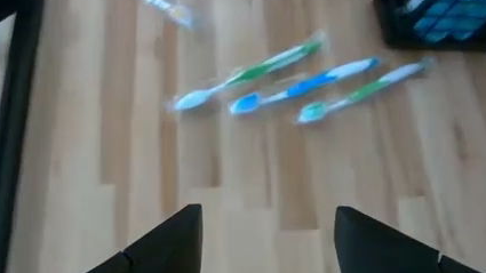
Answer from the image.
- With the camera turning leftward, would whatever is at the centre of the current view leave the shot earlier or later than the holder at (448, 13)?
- Later
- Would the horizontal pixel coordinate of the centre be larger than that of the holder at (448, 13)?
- No
